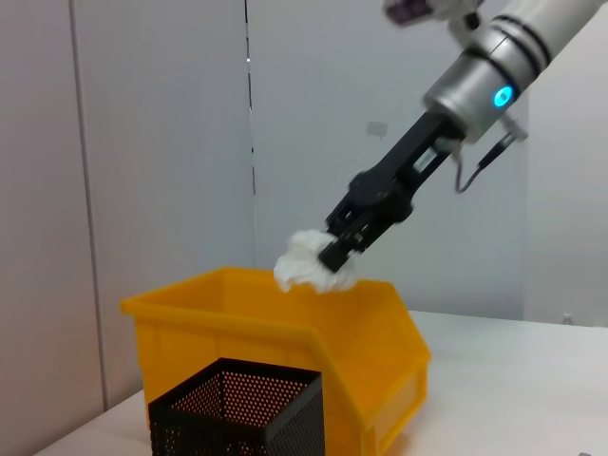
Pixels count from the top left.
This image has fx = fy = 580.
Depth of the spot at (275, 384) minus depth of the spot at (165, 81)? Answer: -11.9 in.
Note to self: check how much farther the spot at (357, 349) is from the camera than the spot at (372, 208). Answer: 3.5 in.
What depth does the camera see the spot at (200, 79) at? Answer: 29.1 in.
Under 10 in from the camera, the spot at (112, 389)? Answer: No.
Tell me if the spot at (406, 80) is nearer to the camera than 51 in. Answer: Yes.
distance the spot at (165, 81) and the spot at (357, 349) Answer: 14.5 in.
